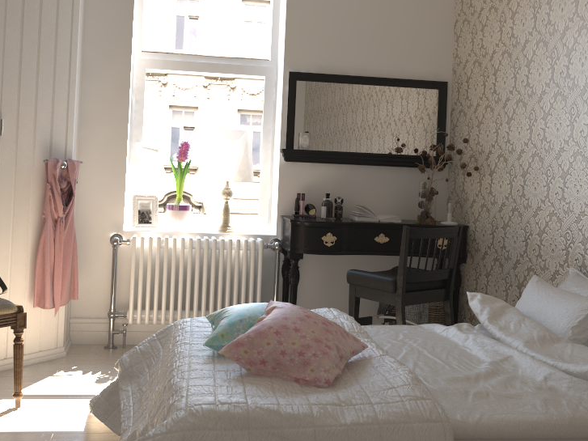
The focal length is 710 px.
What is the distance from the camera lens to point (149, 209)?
4.46 m

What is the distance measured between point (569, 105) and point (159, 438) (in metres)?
2.48

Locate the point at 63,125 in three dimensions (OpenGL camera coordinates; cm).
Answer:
(-129, 53, -393)

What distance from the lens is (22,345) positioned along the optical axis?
3214 millimetres

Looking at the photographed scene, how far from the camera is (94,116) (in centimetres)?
428

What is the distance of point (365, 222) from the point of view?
424cm

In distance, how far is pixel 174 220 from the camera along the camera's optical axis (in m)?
4.46

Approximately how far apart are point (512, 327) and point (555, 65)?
4.56 feet

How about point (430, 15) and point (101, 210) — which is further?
point (430, 15)

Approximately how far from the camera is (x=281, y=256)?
4556 millimetres

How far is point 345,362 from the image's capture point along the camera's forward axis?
2.21 m

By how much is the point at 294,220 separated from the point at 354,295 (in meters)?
0.59

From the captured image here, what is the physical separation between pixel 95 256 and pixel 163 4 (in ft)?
5.55

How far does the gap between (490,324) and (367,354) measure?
0.72m

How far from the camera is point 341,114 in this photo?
4.55 m

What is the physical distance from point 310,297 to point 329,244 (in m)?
0.58

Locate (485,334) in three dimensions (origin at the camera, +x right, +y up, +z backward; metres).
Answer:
(0.77, -0.46, -2.97)

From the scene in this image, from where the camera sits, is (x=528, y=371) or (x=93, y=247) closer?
(x=528, y=371)

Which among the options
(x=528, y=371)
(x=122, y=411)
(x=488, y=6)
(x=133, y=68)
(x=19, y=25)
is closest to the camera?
(x=528, y=371)

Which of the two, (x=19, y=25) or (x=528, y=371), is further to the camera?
(x=19, y=25)

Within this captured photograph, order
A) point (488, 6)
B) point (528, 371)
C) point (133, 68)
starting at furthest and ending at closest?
point (133, 68) → point (488, 6) → point (528, 371)

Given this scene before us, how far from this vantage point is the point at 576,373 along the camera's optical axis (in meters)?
2.25

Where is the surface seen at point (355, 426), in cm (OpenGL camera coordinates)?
(15, -51, -183)
